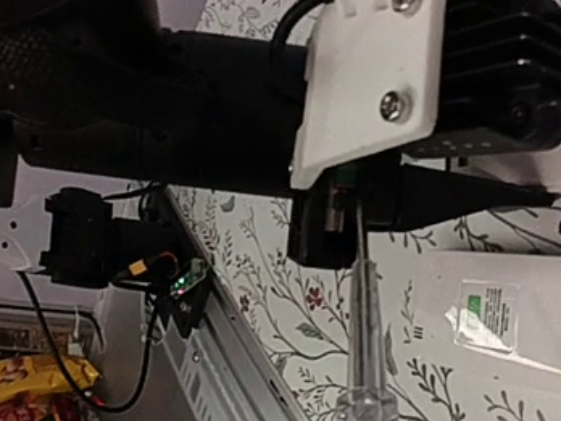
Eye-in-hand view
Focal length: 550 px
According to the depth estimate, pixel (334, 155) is 13 centimeters from the camera.
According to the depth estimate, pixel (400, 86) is 11 centimeters from the camera.
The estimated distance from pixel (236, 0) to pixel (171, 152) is 41 centimeters.
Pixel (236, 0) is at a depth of 54 centimeters.
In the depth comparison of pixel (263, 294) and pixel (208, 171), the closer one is pixel (208, 171).
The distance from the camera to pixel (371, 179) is 17 centimeters.
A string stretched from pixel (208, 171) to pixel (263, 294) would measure 24 centimeters.
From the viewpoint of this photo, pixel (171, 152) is 18 centimeters away.
